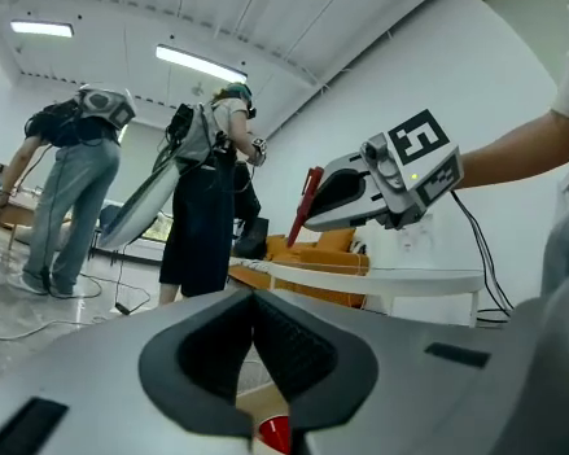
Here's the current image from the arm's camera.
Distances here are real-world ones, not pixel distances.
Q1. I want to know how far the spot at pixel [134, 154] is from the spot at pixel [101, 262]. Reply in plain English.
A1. It comes to 2.03m.

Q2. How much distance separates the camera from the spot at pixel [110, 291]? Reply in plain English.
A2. Close to 1.14m.

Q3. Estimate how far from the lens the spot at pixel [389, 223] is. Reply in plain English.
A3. It's about 0.26m away.

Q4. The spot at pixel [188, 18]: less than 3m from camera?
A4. Yes

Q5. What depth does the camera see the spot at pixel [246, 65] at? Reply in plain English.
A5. 2.08m.

